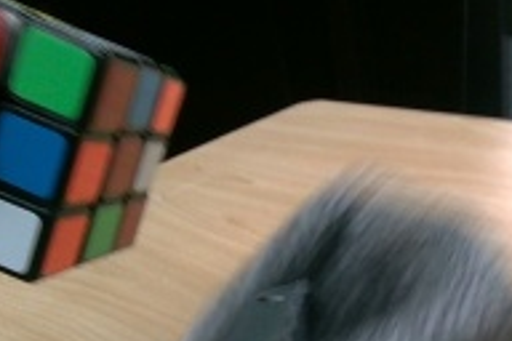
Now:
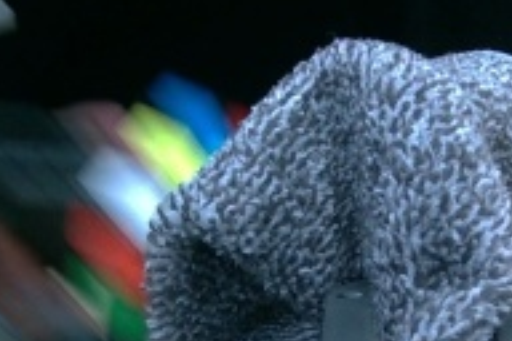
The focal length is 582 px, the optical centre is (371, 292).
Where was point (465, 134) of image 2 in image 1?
moved
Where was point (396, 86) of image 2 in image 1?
moved
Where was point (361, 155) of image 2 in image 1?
moved
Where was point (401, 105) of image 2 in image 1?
moved
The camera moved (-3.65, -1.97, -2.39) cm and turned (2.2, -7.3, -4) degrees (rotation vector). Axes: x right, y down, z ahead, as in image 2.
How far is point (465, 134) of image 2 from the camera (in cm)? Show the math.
In image 1: it moved, so can't triangulate
Depth ≈ 8.4 cm
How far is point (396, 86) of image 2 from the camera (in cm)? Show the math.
In image 1: it moved, so can't triangulate
Depth ≈ 8.9 cm
